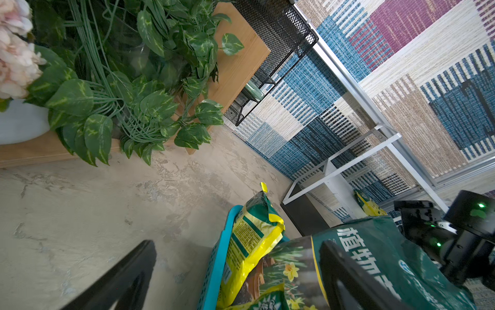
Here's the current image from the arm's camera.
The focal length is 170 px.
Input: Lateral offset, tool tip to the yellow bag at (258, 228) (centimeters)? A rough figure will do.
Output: 3 right
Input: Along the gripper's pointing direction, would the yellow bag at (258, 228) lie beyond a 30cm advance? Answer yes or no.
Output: no
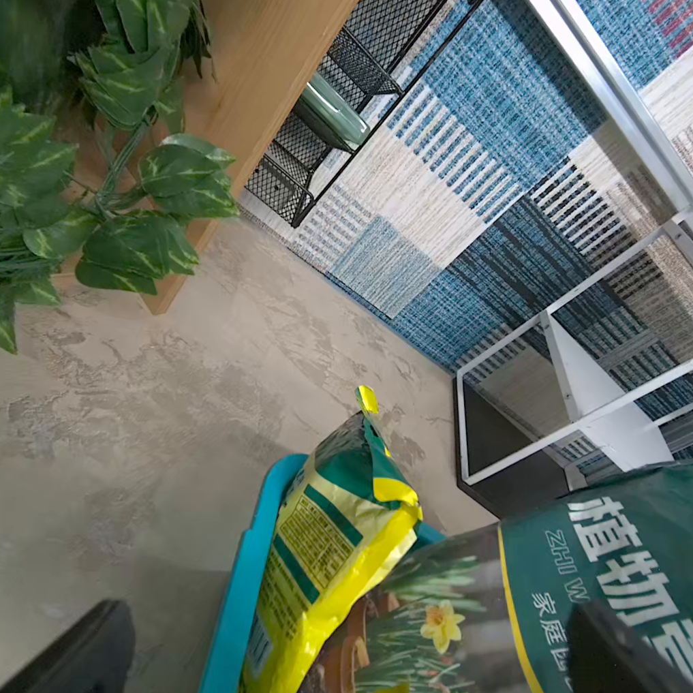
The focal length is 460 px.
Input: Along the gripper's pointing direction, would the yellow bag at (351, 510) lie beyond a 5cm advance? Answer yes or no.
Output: yes
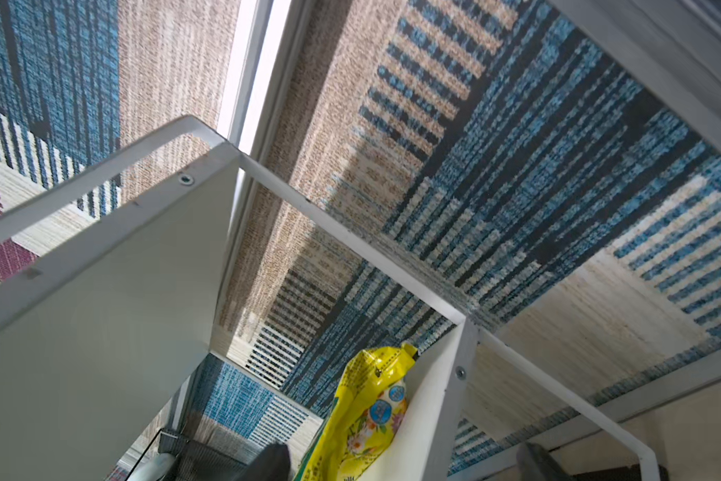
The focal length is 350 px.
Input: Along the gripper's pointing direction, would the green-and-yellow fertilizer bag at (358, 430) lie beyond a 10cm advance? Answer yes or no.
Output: no
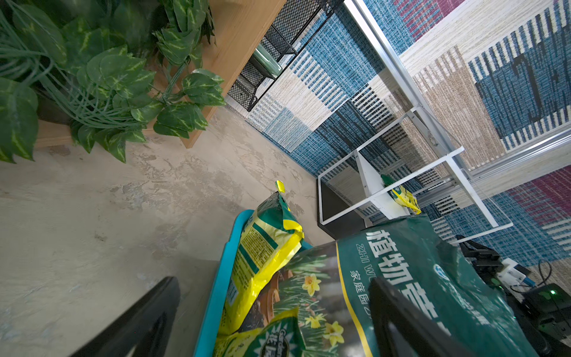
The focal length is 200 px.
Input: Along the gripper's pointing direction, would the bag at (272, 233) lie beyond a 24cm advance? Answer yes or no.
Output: no
